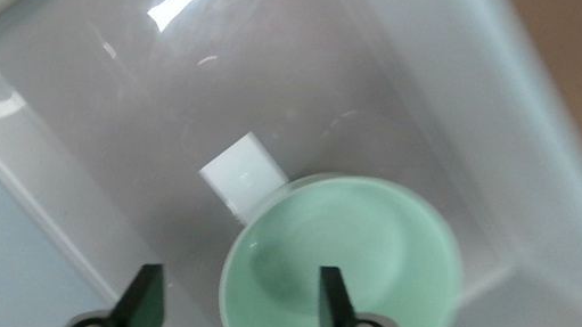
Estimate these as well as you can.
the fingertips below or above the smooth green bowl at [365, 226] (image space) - below
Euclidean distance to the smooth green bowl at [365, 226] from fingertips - 11.4 cm
